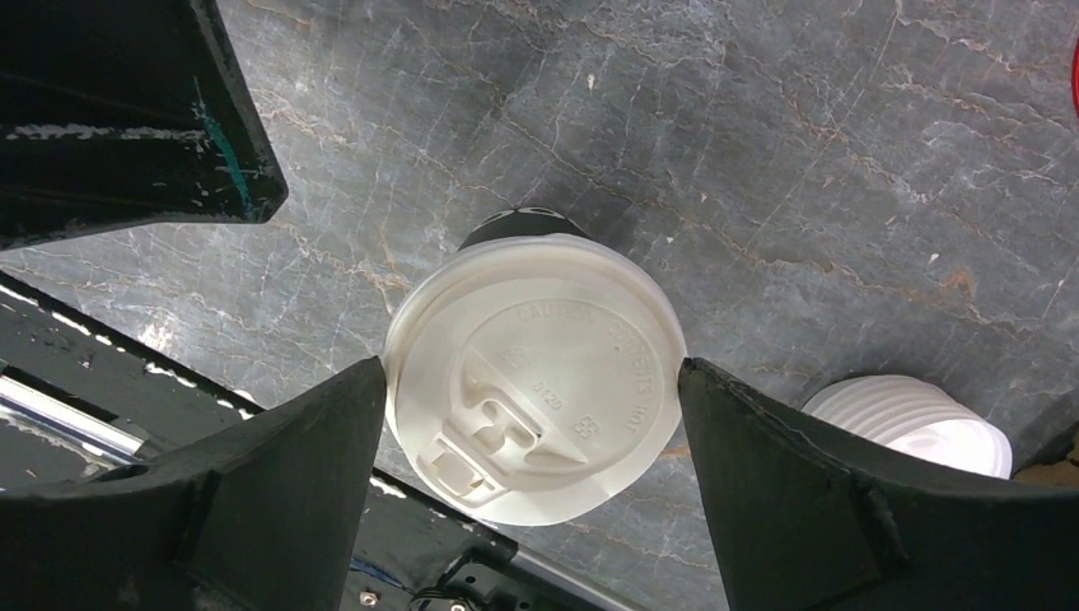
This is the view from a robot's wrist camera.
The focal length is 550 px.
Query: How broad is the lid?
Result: 85 millimeters
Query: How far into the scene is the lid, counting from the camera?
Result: Somewhere near 149 millimeters.
